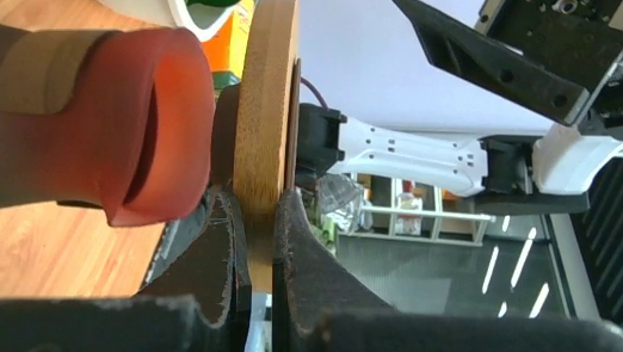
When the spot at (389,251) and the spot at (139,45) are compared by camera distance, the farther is the spot at (389,251).
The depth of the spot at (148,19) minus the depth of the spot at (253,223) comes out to 8.9 inches.
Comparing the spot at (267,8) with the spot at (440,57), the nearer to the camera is the spot at (267,8).
